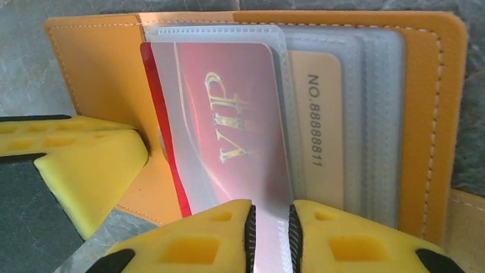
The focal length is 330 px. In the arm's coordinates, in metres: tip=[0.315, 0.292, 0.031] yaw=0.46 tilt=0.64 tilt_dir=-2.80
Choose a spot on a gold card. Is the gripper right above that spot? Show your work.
Gold card: pixel (319, 134)
Where the gripper would land: (275, 211)
Offset right in the image ~ 0.011 m
Offset up in the image ~ 0.027 m
Image right, in the arm's axes = (cos(yaw), sin(yaw)) = (cos(0.46), sin(0.46)) = (0.896, 0.444)
Image up, in the arm's axes = (-sin(yaw), cos(yaw)) = (-0.444, 0.896)
Move = offset right * image right + offset up * image up = 0.011 * (0.896, 0.444) + 0.027 * (-0.444, 0.896) = (-0.002, 0.029) m
Goal = tip + move = (0.315, 0.292) + (-0.002, 0.029) = (0.313, 0.321) m
Distance to move = sqrt((-0.002)**2 + 0.029**2) = 0.029 m
Lined up (within 0.02 m)? 0.029 >= 0.02, so no
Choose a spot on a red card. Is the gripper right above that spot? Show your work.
Red card: pixel (228, 109)
Where the gripper would land: (275, 211)
Offset right in the image ~ -0.015 m
Offset up in the image ~ 0.029 m
Image right, in the arm's axes = (cos(yaw), sin(yaw)) = (cos(0.46), sin(0.46)) = (0.896, 0.444)
Image up, in the arm's axes = (-sin(yaw), cos(yaw)) = (-0.444, 0.896)
Move = offset right * image right + offset up * image up = -0.015 * (0.896, 0.444) + 0.029 * (-0.444, 0.896) = (-0.026, 0.019) m
Goal = tip + move = (0.315, 0.292) + (-0.026, 0.019) = (0.289, 0.311) m
Distance to move = sqrt((-0.026)**2 + 0.019**2) = 0.032 m
Lined up (within 0.02 m)? 0.032 >= 0.02, so no
